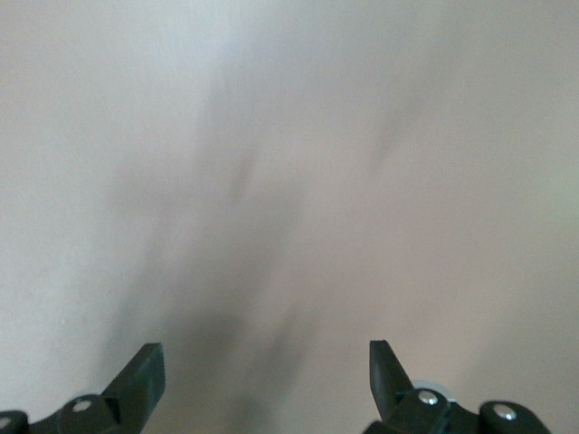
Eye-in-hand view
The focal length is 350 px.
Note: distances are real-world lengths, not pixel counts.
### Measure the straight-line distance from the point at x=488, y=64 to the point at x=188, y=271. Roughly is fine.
The real-world distance between the point at x=488, y=64 and the point at x=188, y=271 is approximately 28 centimeters.

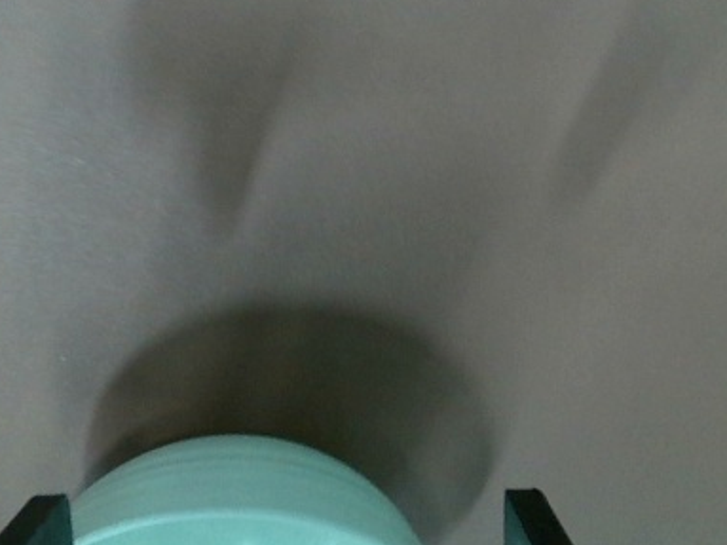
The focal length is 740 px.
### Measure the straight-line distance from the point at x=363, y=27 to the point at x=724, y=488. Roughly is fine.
The real-world distance between the point at x=363, y=27 and the point at x=724, y=488 is approximately 21 centimeters.

